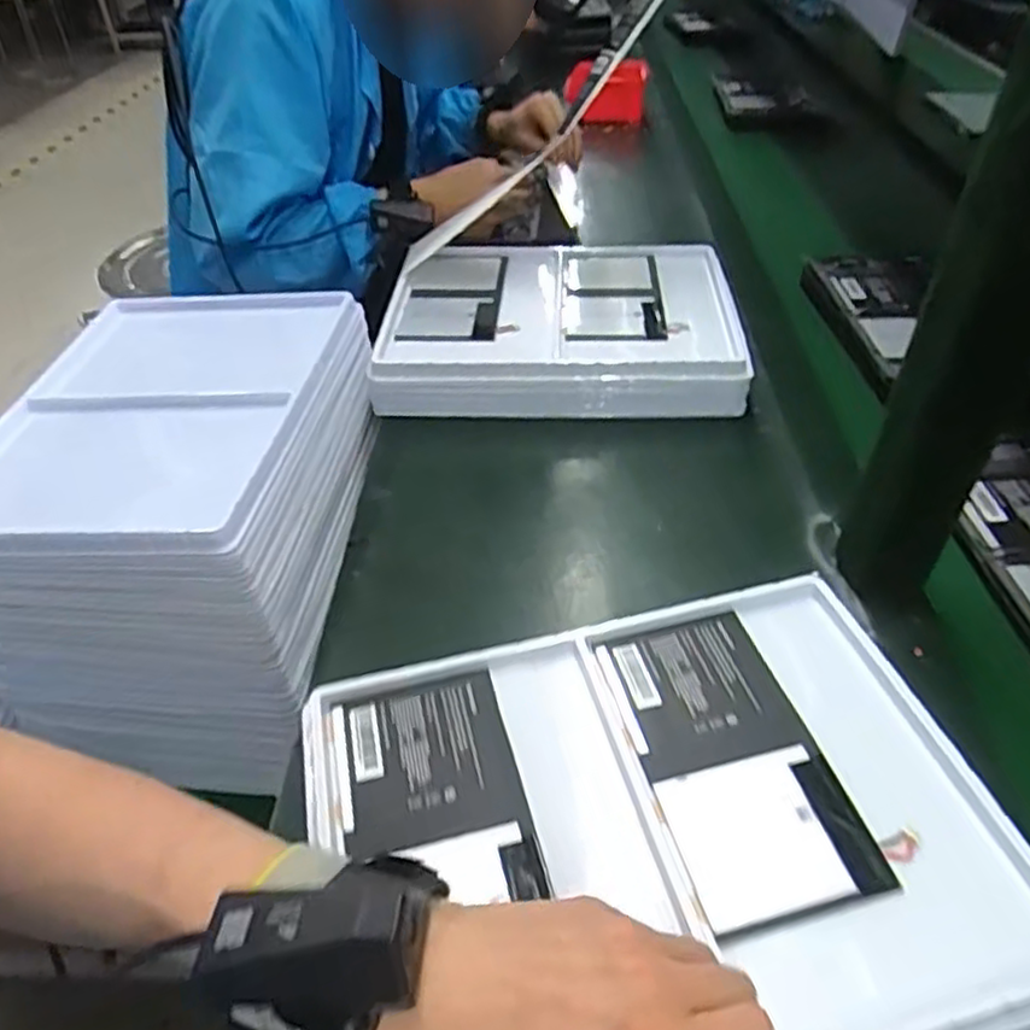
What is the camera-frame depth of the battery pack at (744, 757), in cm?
42.3
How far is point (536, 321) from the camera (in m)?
0.75
